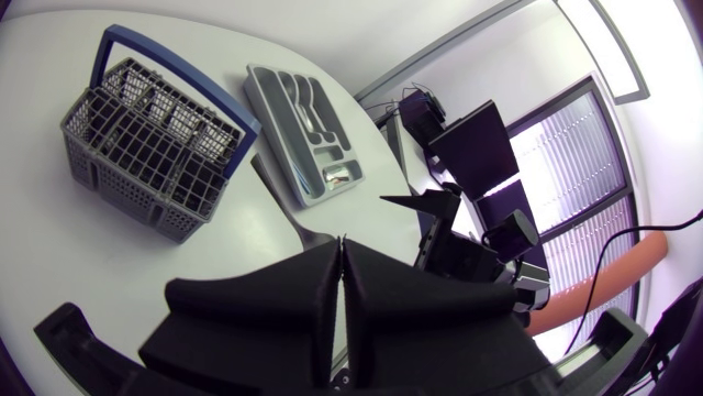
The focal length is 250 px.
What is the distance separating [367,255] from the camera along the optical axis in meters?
0.079

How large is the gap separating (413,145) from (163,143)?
1.374 m

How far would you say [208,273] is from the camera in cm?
31.3

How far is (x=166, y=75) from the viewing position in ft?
1.253

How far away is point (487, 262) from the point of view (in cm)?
22.5

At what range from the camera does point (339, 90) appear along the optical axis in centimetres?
98.2

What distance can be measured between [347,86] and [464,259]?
1.306 metres

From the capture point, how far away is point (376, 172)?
34.78 inches

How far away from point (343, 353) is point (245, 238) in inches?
11.34

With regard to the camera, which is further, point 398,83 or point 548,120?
point 548,120

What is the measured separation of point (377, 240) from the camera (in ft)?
2.268

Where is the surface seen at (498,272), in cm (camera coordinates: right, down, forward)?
(22.0, 13.0, 28.1)

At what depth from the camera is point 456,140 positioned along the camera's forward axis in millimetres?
1274

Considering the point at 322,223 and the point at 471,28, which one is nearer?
the point at 322,223

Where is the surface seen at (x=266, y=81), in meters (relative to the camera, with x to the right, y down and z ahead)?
(-0.192, -0.251, 0.587)

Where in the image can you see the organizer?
(302, 127)

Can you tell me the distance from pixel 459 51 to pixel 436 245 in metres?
1.925
